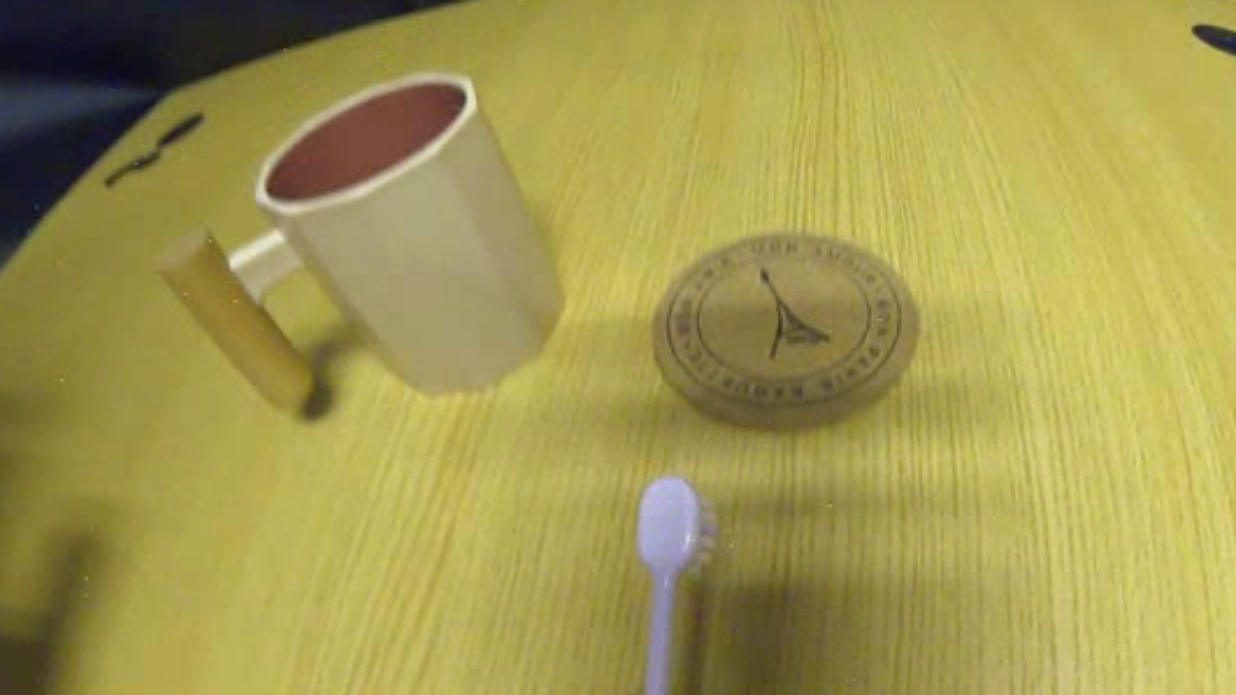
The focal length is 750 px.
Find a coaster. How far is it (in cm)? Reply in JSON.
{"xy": [786, 319], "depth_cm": 25.0}
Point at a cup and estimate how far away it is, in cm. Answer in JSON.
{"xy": [384, 191], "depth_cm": 19.2}
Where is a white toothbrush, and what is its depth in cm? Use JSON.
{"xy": [674, 517], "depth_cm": 16.5}
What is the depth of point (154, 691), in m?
0.218
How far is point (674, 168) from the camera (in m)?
0.320
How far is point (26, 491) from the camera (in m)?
0.307
